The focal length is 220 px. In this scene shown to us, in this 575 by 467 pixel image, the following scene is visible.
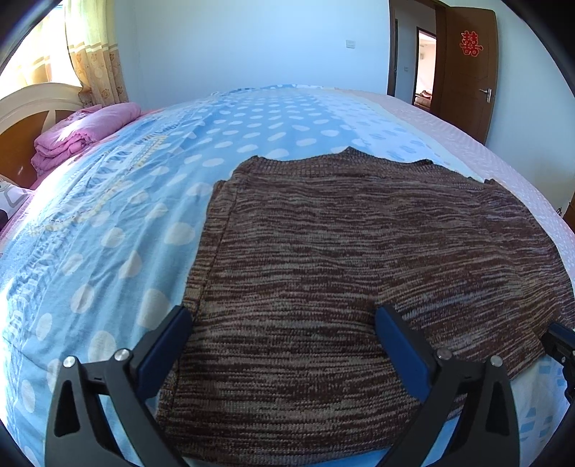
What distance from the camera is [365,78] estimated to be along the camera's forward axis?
1598mm

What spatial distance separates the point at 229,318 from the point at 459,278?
149mm

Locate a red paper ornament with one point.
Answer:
(470,42)

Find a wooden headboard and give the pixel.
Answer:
(21,119)

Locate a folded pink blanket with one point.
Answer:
(82,132)

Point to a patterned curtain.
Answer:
(93, 53)

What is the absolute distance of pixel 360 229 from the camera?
0.506 ft

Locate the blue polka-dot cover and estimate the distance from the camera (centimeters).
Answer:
[143,201], 21.9 centimeters

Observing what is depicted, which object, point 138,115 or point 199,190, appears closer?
point 199,190

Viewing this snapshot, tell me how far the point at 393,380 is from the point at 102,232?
0.915 feet

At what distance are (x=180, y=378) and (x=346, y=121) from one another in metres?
0.474

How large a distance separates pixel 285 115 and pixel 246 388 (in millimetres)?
492

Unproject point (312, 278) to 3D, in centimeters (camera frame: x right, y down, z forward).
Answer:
(1.8, 1.9, 12.5)

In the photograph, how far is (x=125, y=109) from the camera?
2.539 feet

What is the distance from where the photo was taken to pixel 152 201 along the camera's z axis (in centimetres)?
21.8

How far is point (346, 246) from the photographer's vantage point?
14.2cm

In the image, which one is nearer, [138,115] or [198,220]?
[198,220]

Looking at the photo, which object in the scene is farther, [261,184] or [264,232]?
[261,184]

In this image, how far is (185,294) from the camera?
12.3cm

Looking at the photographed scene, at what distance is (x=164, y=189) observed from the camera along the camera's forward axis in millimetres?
236

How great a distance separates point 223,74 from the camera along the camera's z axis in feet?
5.061

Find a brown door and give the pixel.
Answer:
(468, 64)

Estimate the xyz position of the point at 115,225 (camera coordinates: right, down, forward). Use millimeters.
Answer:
(-178, -21, 188)
